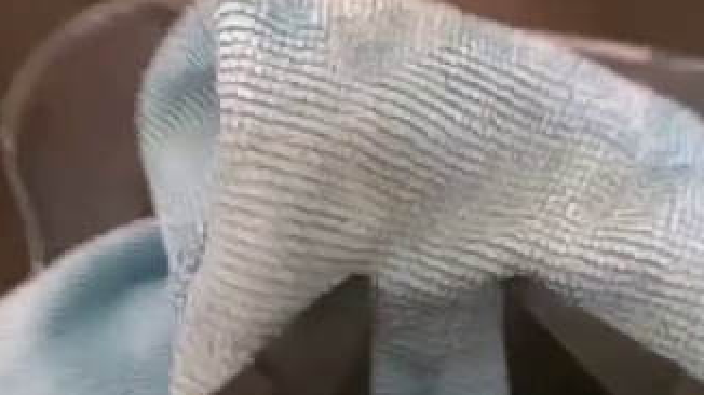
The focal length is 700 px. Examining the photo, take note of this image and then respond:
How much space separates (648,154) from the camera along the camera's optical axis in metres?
0.106

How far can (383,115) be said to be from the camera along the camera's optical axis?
100 mm

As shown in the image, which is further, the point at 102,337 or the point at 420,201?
the point at 102,337

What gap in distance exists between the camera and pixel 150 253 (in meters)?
0.140

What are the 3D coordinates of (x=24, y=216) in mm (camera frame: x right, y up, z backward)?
(-118, -7, -256)

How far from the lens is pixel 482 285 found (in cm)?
10.3

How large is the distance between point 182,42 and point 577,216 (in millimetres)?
69

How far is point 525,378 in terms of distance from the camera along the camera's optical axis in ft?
0.304

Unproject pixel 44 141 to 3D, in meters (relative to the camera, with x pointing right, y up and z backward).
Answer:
(-0.113, 0.021, -0.260)

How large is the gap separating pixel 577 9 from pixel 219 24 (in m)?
0.159

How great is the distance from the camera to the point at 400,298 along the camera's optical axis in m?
0.104

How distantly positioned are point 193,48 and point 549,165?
59 mm

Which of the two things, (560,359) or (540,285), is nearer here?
(560,359)

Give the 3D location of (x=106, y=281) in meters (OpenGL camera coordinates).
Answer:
(-0.048, -0.016, -0.139)

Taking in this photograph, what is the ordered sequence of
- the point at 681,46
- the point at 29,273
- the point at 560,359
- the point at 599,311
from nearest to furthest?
the point at 560,359 < the point at 599,311 < the point at 681,46 < the point at 29,273

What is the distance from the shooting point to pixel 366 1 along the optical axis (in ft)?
0.347

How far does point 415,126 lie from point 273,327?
0.116ft

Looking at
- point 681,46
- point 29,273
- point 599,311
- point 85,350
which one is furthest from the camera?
point 29,273

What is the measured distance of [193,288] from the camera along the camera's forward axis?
108mm

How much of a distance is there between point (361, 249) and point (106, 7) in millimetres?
203

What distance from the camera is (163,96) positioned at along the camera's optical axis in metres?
0.122

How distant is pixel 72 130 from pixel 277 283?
0.607ft

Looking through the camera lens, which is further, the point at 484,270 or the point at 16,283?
the point at 16,283
